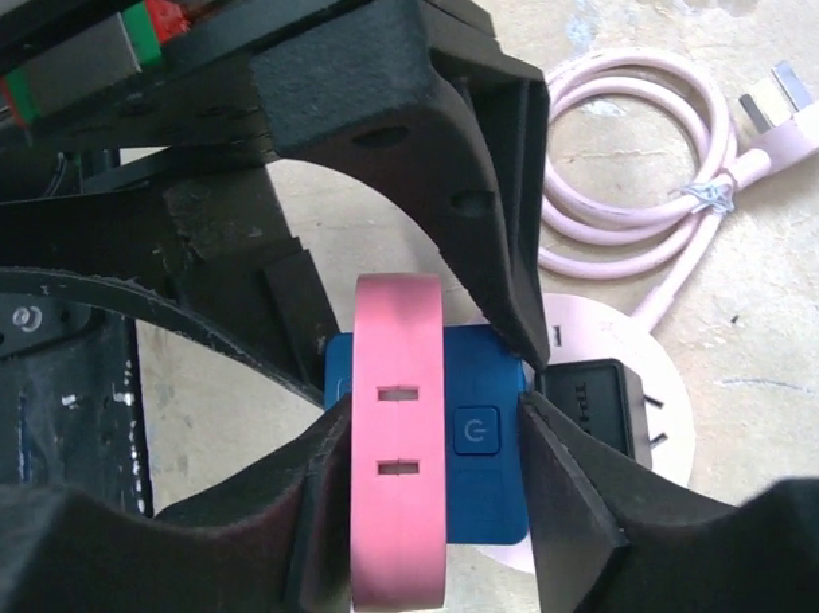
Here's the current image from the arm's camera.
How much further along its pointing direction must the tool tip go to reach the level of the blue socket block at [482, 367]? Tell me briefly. Close to 10 mm.
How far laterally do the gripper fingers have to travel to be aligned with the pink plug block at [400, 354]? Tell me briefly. Roughly 8 mm left for the pink plug block at [400, 354].
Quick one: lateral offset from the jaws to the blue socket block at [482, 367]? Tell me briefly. Estimate: 10 mm right.
